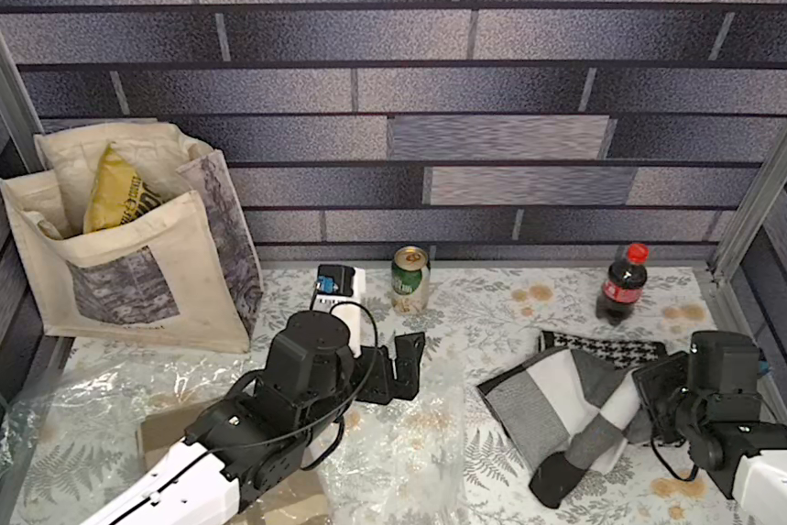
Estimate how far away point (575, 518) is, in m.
0.93
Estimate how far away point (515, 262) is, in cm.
126.8
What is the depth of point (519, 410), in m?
1.01
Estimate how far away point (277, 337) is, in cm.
55.8
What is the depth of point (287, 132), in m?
1.07
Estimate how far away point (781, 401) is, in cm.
110.7
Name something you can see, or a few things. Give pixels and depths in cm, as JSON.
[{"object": "cola bottle red cap", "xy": [626, 282], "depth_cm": 106.8}, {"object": "green beverage can", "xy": [410, 266], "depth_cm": 108.6}]
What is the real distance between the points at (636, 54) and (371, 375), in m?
0.66
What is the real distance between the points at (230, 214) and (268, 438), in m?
0.58
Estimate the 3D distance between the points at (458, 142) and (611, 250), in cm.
38.7
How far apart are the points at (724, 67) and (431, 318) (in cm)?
58.5
